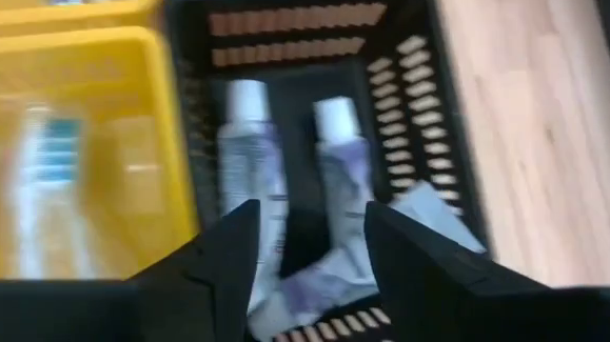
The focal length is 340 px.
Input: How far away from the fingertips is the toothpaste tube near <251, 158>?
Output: Roughly 0.051 m.
